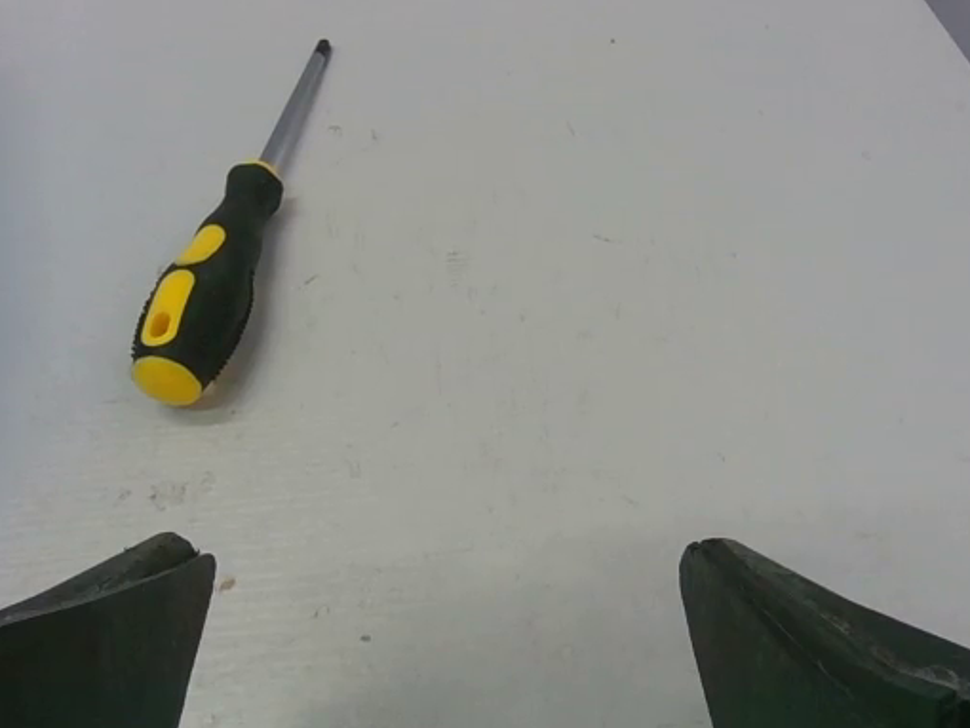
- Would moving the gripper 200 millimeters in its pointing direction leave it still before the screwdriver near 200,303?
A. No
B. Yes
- A
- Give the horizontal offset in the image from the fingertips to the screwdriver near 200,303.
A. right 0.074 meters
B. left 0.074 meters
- B
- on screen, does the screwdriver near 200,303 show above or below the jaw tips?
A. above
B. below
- A
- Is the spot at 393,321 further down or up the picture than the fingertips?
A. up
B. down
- A
